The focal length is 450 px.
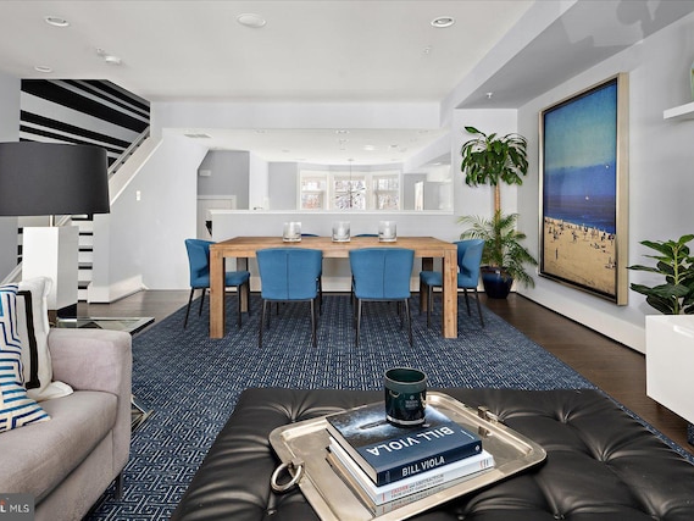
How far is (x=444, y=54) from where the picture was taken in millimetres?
4296

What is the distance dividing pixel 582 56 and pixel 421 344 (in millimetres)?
2774

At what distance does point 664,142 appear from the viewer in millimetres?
3198

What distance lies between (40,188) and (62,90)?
4678 mm

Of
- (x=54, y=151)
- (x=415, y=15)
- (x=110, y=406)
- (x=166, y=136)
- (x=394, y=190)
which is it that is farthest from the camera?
(x=394, y=190)

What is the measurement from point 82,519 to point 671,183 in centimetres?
379

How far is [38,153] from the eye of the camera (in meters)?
2.01

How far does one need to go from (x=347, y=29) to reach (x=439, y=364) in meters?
2.74

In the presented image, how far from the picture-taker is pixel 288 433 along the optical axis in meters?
1.19

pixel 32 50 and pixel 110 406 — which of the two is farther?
pixel 32 50

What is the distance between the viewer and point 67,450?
123 centimetres

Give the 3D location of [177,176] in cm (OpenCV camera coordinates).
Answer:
(-267, -132, 705)

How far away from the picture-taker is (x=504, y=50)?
3.91 meters

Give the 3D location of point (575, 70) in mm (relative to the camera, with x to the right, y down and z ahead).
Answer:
(2113, -1763, 4208)

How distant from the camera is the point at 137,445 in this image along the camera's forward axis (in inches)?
80.4

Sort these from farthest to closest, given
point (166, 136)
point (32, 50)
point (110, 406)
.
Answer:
point (166, 136)
point (32, 50)
point (110, 406)

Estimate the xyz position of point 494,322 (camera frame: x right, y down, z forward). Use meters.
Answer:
(1.42, 0.60, 4.36)

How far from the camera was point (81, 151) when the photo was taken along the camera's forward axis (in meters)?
2.11

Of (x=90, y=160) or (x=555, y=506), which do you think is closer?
(x=555, y=506)

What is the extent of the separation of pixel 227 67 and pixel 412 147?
4.58m

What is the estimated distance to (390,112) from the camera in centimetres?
631

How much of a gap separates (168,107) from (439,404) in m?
6.16

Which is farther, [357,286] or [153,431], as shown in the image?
[357,286]
